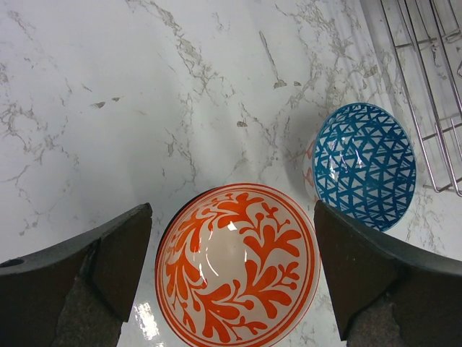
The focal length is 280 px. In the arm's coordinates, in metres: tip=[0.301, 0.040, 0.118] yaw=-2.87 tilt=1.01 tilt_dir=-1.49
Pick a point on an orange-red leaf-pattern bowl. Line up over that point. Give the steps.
Orange-red leaf-pattern bowl: at (237, 266)
Where the gripper would land: (209, 208)
Error right in the picture ≈ 0.029 m
Error up in the picture ≈ -0.049 m
Picture right, in the arm's axes = (cos(yaw), sin(yaw)) = (cos(-2.87), sin(-2.87)) = (-0.963, -0.268)
Picture up, in the arm's axes = (-sin(yaw), cos(yaw)) = (0.268, -0.963)
Move = error right · picture right + error up · picture up = 0.029 · (-0.963, -0.268) + (-0.049) · (0.268, -0.963) = (-0.041, 0.039) m
Target = tip + move = (0.301, 0.040) + (-0.041, 0.039) = (0.260, 0.079) m
Distance to move = √((-0.041)² + 0.039²) = 0.057 m
Already lined up (within 0.02 m)? 0.057 ≥ 0.02, so no
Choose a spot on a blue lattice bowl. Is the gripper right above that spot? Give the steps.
Blue lattice bowl: at (364, 165)
Where the gripper would land: (209, 208)
Error right in the picture ≈ 0.176 m
Error up in the picture ≈ 0.043 m
Picture right, in the arm's axes = (cos(yaw), sin(yaw)) = (cos(-2.87), sin(-2.87)) = (-0.963, -0.268)
Picture up, in the arm's axes = (-sin(yaw), cos(yaw)) = (0.268, -0.963)
Move = error right · picture right + error up · picture up = 0.176 · (-0.963, -0.268) + 0.043 · (0.268, -0.963) = (-0.158, -0.089) m
Target = tip + move = (0.301, 0.040) + (-0.158, -0.089) = (0.143, -0.049) m
Distance to move = √((-0.158)² + (-0.089)²) = 0.181 m
Lined up (within 0.02 m)? 0.181 ≥ 0.02, so no
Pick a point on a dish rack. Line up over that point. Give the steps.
Dish rack: at (426, 87)
Where the gripper would land: (209, 208)
Error right in the picture ≈ 0.299 m
Error up in the picture ≈ 0.152 m
Picture right, in the arm's axes = (cos(yaw), sin(yaw)) = (cos(-2.87), sin(-2.87)) = (-0.963, -0.268)
Picture up, in the arm's axes = (-sin(yaw), cos(yaw)) = (0.268, -0.963)
Move = error right · picture right + error up · picture up = 0.299 · (-0.963, -0.268) + 0.152 · (0.268, -0.963) = (-0.247, -0.227) m
Target = tip + move = (0.301, 0.040) + (-0.247, -0.227) = (0.054, -0.187) m
Distance to move = √((-0.247)² + (-0.227)²) = 0.335 m
Already lined up (within 0.02 m)? 0.335 ≥ 0.02, so no
